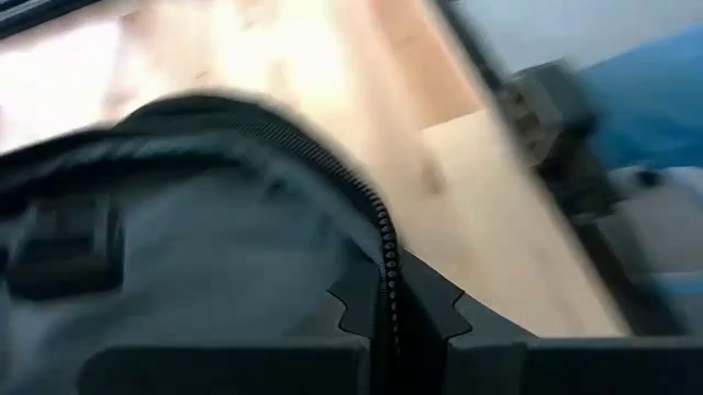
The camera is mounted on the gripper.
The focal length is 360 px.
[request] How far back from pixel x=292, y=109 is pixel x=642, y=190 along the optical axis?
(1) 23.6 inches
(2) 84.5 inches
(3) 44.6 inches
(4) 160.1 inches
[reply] (1) 23.6 inches
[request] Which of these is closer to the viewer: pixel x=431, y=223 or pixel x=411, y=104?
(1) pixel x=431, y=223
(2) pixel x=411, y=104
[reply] (1) pixel x=431, y=223
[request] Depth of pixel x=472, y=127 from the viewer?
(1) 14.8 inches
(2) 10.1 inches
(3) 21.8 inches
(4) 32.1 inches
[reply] (2) 10.1 inches
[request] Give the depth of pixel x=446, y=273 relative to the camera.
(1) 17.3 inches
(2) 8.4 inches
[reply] (2) 8.4 inches
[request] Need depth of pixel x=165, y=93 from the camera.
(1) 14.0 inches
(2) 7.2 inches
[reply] (1) 14.0 inches
